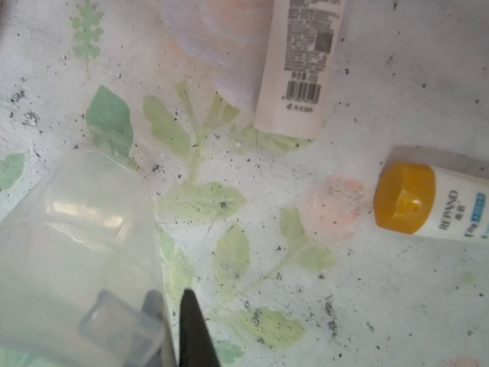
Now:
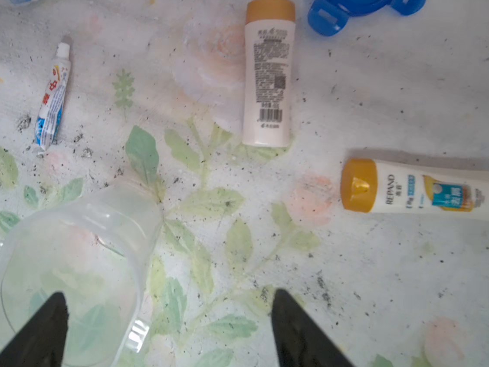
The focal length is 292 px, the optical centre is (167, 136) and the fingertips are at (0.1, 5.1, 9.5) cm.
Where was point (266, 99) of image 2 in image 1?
[300, 66]
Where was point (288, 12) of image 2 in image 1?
out of view
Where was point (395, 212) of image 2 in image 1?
[448, 238]
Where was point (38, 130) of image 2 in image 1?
out of view
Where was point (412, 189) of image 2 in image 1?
[479, 213]
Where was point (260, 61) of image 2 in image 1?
[298, 5]
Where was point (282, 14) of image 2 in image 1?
out of view
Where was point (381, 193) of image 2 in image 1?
[435, 214]
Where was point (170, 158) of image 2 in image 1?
[150, 137]
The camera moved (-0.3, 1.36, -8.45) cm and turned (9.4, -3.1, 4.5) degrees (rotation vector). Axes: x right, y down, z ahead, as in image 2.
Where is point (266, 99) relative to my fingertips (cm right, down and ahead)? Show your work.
Same point in image 1: (300, 66)
Lens distortion: small
Without the rotation = (300, 66) rotated by (-9.4, 3.1, -4.5) degrees = (311, 103)
Shift in x = 311 − 266 = 45 px
Pixels from centre = 311 − 167 = 144 px
Depth = (focal length × move right − pixels from centre × move ahead) / shift = (292 × (-0.3) − 144 × (-8.45)) / 45 = (-87.6 − (-1216.8)) / 45 = 1129.2 / 45 = 25.1 cm
Right of the camera ≈ 8.5 cm
Down from the camera ≈ -3.0 cm
From the fingertips = (right, down, depth) − fingertips = (8.5, -3.0, 25.1) − (0.1, 5.1, 9.5) = (8.4, -8.1, 15.6) cm
Between the fingers? no
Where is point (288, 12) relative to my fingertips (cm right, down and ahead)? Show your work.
Same point in image 1: out of view, so can't triangulate
Estimated depth ≈ 25.4 cm
Right of the camera ≈ 10.5 cm
Down from the camera ≈ -10.0 cm
From the fingertips = (right, down, depth) − fingertips = (10.5, -10.0, 25.4) − (0.1, 5.1, 9.5) = (10.4, -15.1, 15.9) cm
Between the fingers? no
